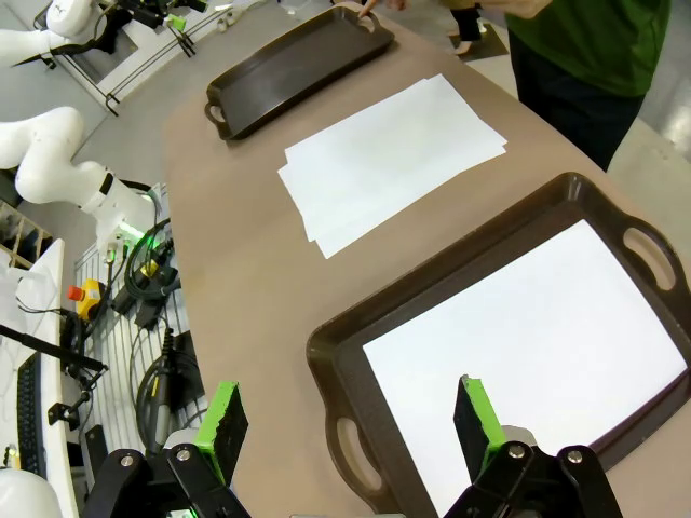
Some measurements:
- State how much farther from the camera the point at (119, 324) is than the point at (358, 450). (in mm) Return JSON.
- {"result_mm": 460}
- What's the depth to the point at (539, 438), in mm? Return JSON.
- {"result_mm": 315}
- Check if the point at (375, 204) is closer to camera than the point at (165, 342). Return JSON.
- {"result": true}
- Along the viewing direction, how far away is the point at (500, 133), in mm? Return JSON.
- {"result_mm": 495}
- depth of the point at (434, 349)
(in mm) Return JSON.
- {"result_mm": 396}
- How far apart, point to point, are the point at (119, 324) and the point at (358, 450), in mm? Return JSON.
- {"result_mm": 734}
